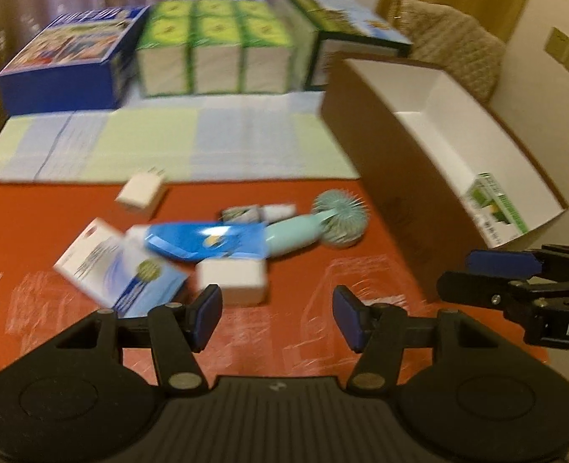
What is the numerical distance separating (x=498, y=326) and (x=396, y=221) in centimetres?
19.7

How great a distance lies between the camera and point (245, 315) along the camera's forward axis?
28.7cm

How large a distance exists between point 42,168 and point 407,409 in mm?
461

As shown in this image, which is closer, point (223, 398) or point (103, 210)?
point (223, 398)

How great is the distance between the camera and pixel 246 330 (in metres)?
0.279

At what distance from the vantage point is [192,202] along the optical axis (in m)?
0.351

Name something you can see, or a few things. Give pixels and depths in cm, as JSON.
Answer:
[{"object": "small bottle", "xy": [257, 212], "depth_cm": 33.2}, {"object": "blue packet", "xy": [205, 237], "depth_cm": 30.0}, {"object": "white charger plug", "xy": [141, 192], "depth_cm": 31.6}, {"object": "white block", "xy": [232, 278], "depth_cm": 25.7}, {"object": "green-blue carton", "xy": [341, 31], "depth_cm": 42.7}, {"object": "pale checked cloth", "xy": [167, 145], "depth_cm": 39.0}]

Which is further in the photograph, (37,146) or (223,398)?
(37,146)

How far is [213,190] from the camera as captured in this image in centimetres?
36.6

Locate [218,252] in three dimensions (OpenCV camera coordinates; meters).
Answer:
(-0.063, 0.020, 0.292)

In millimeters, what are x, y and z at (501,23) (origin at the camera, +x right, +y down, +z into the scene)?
(664, -612, 615)

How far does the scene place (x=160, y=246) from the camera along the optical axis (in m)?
0.282

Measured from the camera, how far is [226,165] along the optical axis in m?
0.387

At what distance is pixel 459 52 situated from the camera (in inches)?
25.66

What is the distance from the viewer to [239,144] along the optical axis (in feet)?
1.351

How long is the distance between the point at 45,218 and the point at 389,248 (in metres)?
0.418

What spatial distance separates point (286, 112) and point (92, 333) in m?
0.455

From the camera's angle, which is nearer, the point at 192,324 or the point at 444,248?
the point at 192,324
